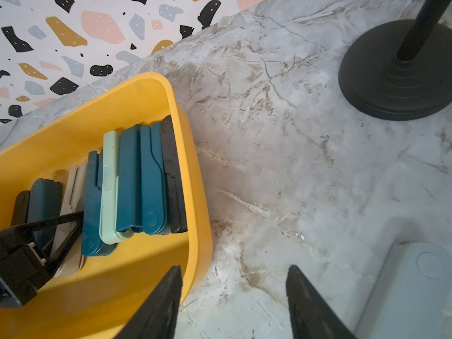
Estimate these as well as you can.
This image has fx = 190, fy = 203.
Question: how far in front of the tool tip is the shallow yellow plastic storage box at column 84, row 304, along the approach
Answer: 80 millimeters

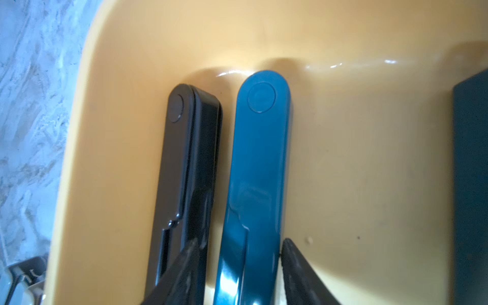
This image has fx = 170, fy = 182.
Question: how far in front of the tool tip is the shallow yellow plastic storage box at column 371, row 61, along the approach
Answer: 42 millimeters

